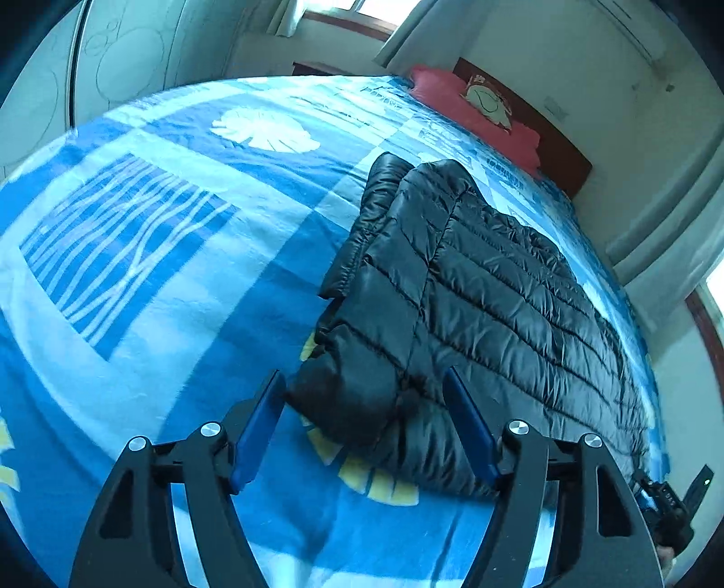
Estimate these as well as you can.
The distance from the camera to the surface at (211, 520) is 0.04 metres.
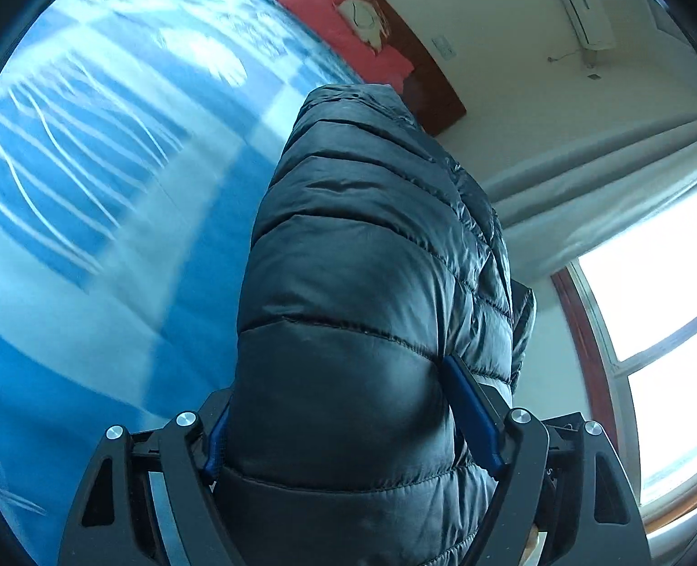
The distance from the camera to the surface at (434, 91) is 1.36 metres.
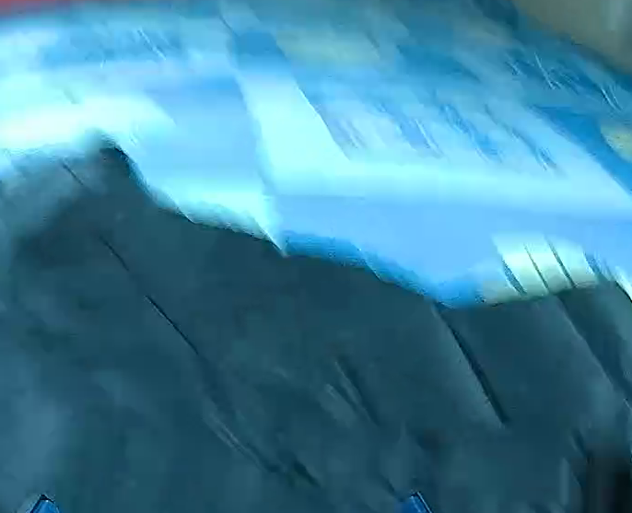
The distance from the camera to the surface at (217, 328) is 0.18 metres.
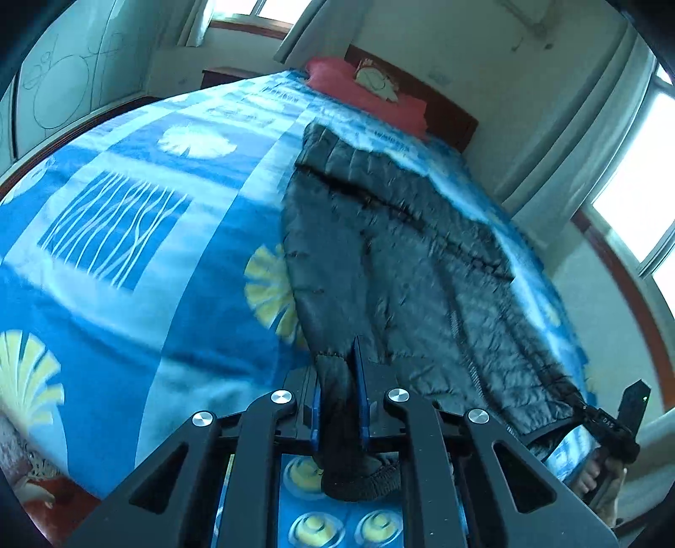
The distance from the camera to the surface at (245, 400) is 0.17 metres.
